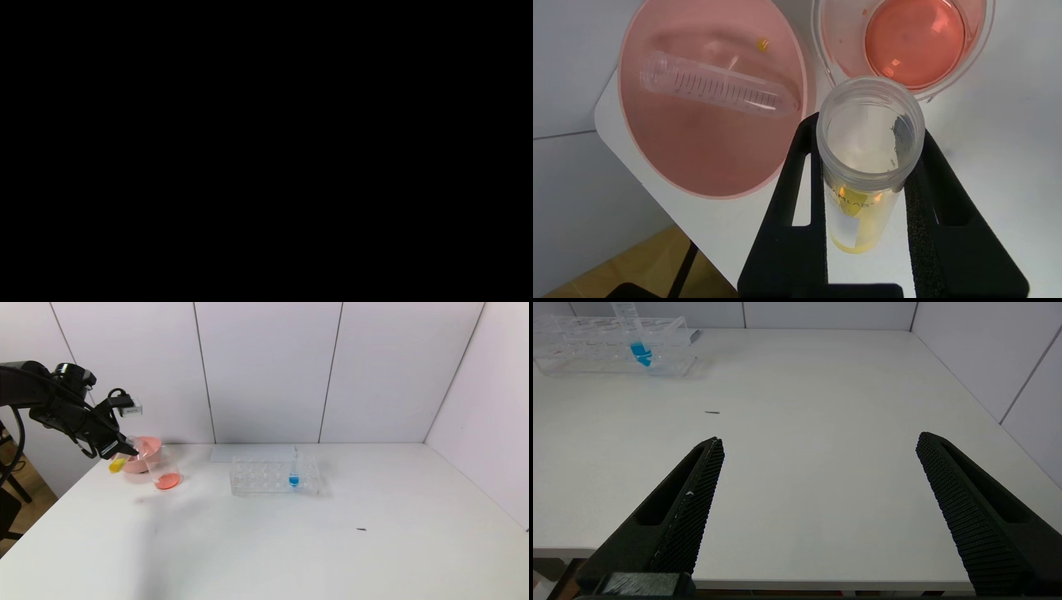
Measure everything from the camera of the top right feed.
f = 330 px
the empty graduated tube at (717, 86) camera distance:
24.9 centimetres.
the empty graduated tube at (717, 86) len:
11.6 centimetres.
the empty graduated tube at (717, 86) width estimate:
2.9 centimetres.
